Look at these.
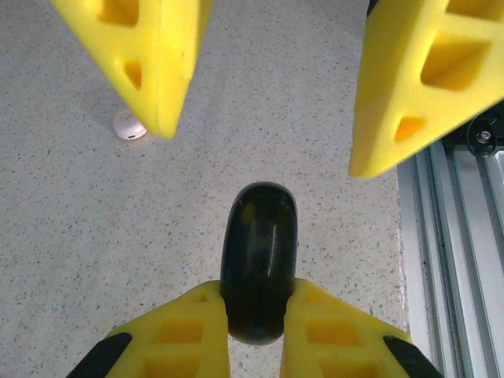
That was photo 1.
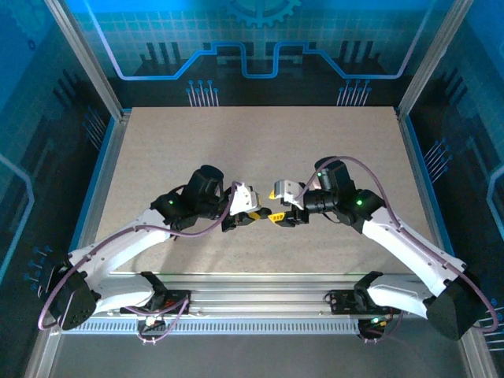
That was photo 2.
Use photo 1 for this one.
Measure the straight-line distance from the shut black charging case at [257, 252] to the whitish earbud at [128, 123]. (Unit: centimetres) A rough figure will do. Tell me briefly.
Roughly 34cm.
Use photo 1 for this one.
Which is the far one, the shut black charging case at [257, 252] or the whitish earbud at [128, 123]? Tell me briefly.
The whitish earbud sits farther back.
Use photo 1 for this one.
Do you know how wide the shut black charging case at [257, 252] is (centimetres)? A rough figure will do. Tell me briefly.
Something like 2cm.
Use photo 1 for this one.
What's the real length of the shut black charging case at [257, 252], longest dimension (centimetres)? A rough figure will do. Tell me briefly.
Roughly 4cm.
